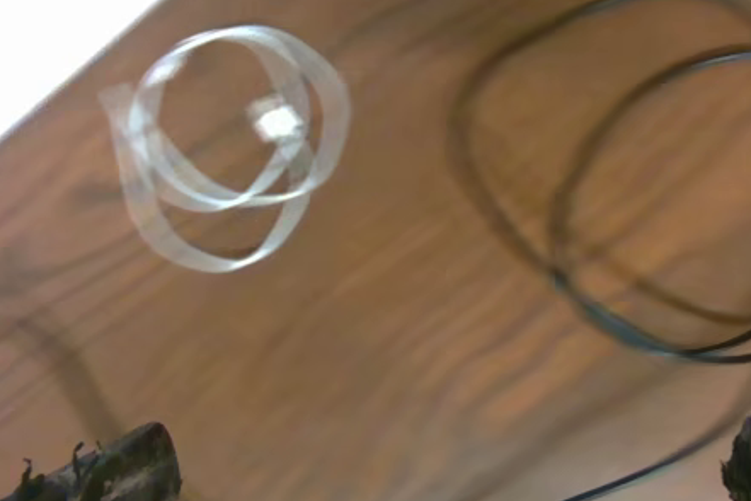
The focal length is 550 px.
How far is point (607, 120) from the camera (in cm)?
32.1
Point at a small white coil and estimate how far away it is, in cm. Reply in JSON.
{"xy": [160, 176], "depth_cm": 36.0}
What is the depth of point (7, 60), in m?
0.34
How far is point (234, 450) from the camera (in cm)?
34.2
